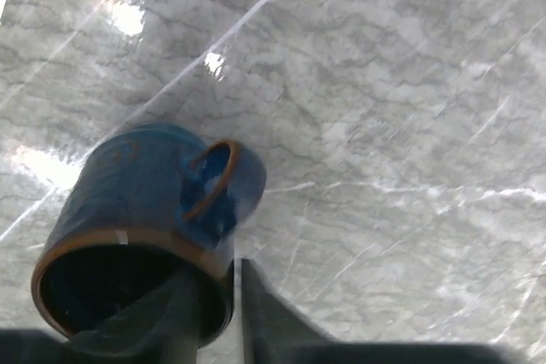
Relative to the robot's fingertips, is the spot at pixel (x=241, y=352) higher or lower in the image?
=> The spot at pixel (x=241, y=352) is lower in the image.
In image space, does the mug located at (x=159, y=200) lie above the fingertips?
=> Yes.
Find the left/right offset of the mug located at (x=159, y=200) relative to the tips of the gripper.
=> My estimate is 1.9 centimetres to the left.
